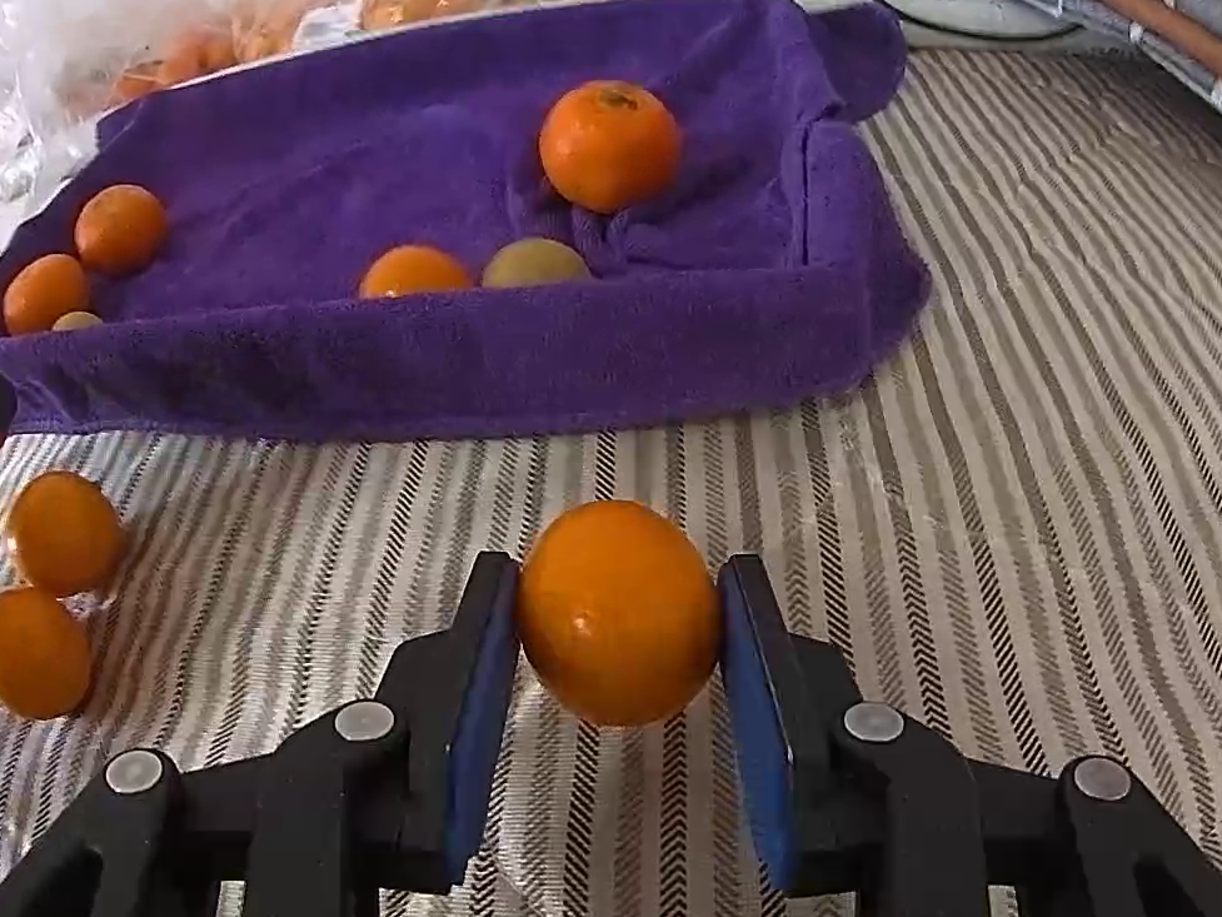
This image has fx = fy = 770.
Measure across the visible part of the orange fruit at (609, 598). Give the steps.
True size ≈ 3.4 cm
Edges: (570, 511), (664, 717)
Apparent size = √((664 - 570)² + (717 - 511)²) = 226 px
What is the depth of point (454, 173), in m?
0.27
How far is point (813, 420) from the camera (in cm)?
17.7
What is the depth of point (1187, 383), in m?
0.16
